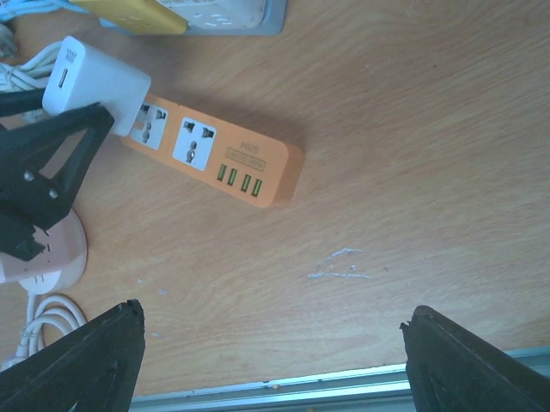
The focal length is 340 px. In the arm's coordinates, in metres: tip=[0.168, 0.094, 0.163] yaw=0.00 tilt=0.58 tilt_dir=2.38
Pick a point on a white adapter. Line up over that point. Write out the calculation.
White adapter: at (88, 76)
Where the gripper would land: (372, 239)
Error right in the image ≈ -0.155 m
Error up in the image ≈ 0.105 m
Image right, in the arm's axes = (cos(yaw), sin(yaw)) = (cos(0.00), sin(0.00)) = (1.000, 0.000)
Image up, in the arm's axes = (-sin(yaw), cos(yaw)) = (0.000, 1.000)
Move = error right · image right + error up · image up = -0.155 · (1.000, 0.000) + 0.105 · (0.000, 1.000) = (-0.155, 0.105) m
Goal = tip + move = (0.168, 0.094) + (-0.155, 0.105) = (0.013, 0.199) m
Distance to move = √((-0.155)² + 0.105²) = 0.187 m
Already lined up (within 0.02 m)? 0.187 ≥ 0.02, so no
